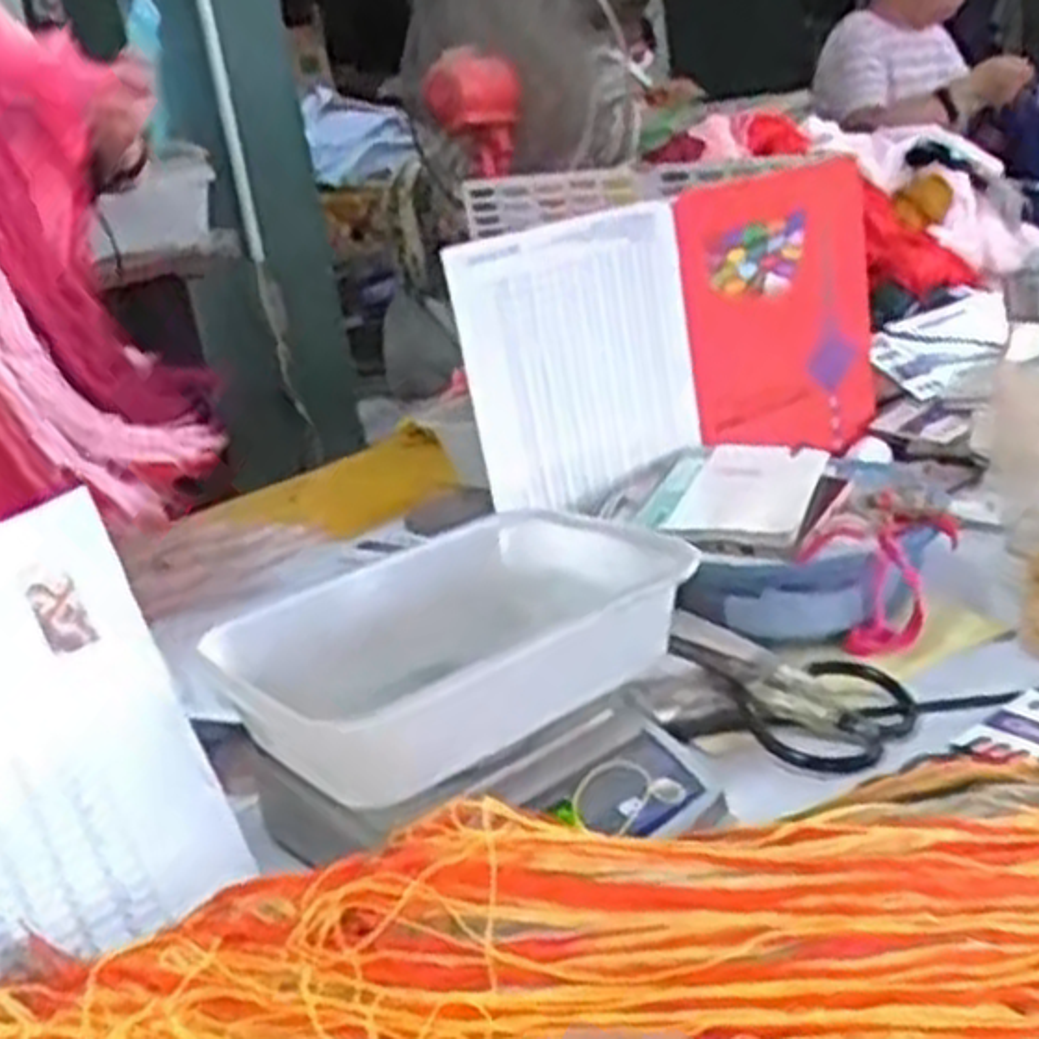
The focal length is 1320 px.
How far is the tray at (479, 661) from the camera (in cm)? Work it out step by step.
Opposite edges: (251, 738), (699, 556)
Real size ≈ 30.2 cm
Size in the image = √((699 − 251)² + (738 − 556)²) = 484 px
Distance = focal length × real size / size in the image = 1320 × 30.2 / 484 = 82.4 cm
